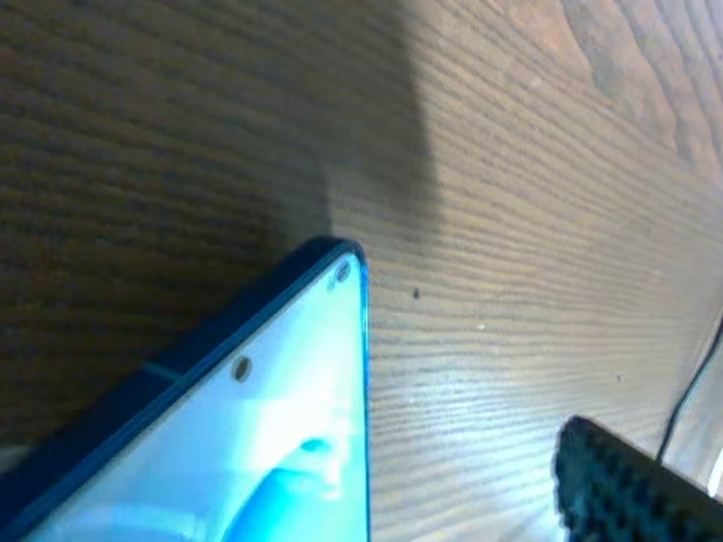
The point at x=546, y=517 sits 0.256 m from the camera.
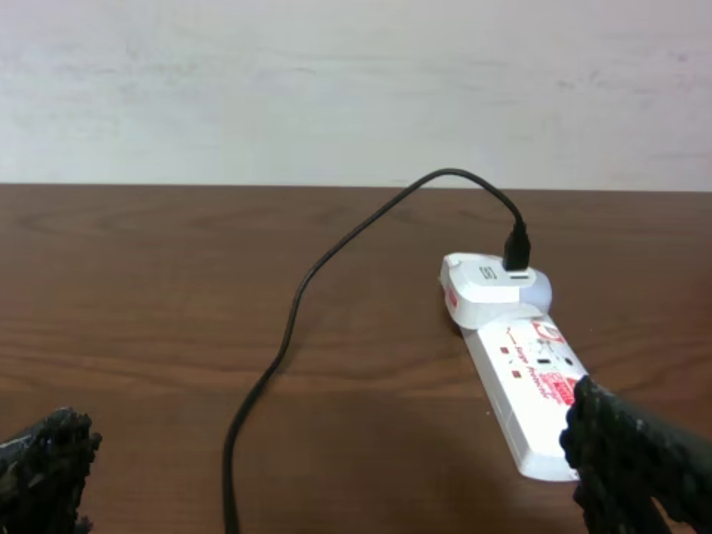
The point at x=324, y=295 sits 0.419 m from the camera.
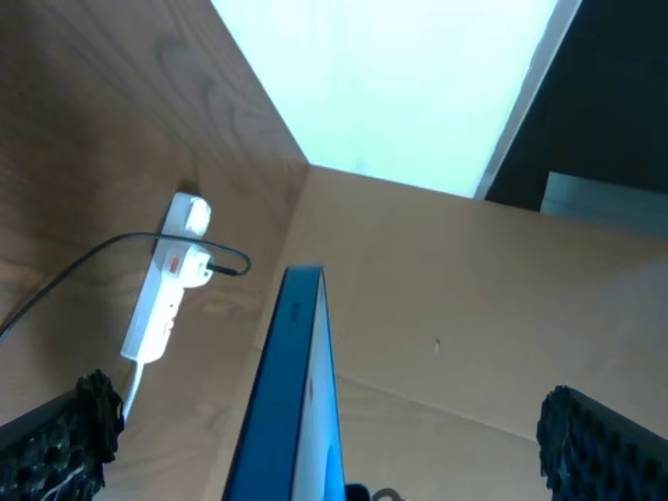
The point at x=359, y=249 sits 0.924 m from the camera.
